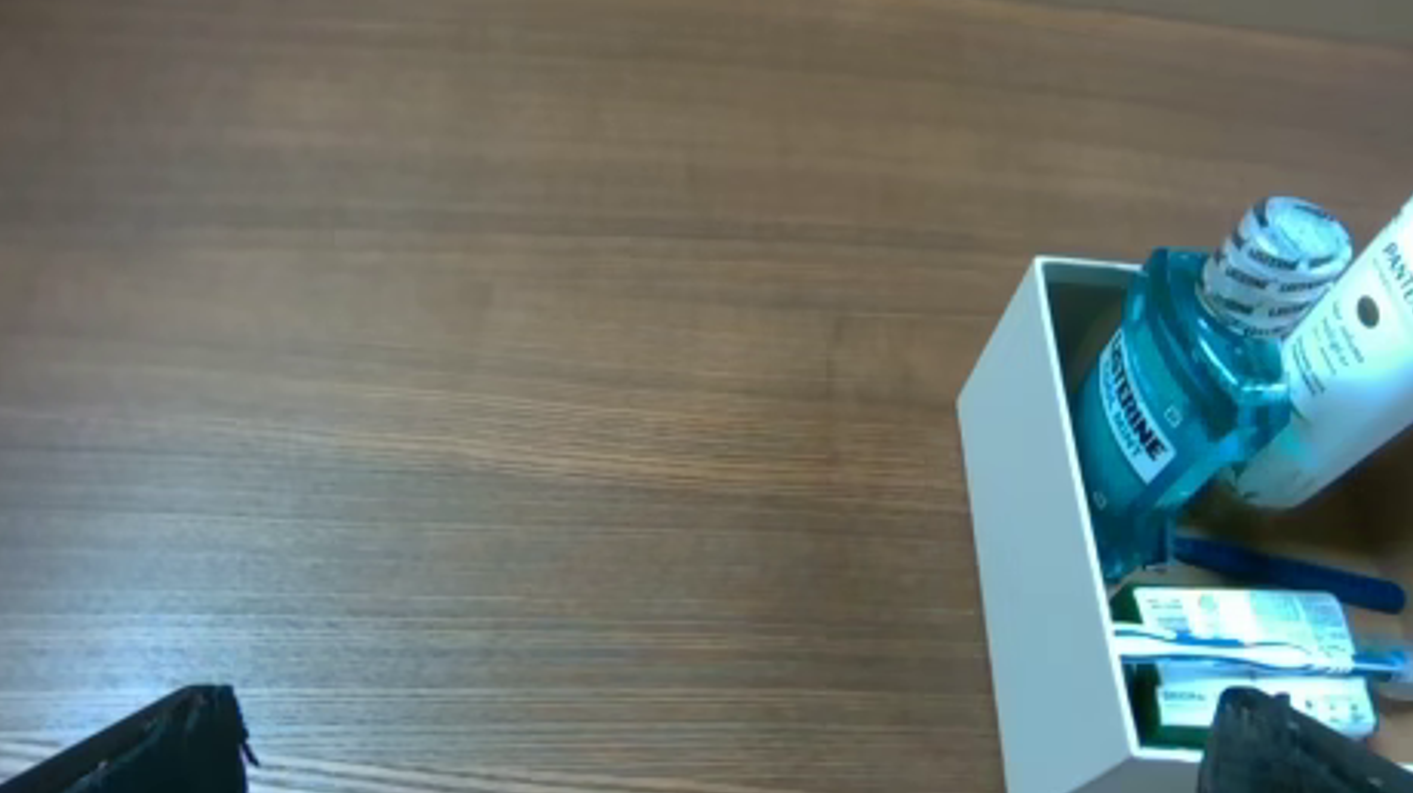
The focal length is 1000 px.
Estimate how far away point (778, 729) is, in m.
0.367
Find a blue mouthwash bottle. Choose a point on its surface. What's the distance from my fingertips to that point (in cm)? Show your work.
Where the fingertips would meet: pixel (719, 737), depth ≈ 9.5 cm
Blue mouthwash bottle: pixel (1181, 398), depth ≈ 32.7 cm
Ahead = object depth − fingertip depth = 32.7 − 9.5 = 23.2 cm
Right of the fingertips ≈ 14.9 cm
Down from the fingertips ≈ -2.9 cm
Straight-line distance = √(ahead² + right² + down²) = √(23.2² + 14.9² + (-2.9)²) = 27.7 cm
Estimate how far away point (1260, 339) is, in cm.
31.3
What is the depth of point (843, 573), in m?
0.406
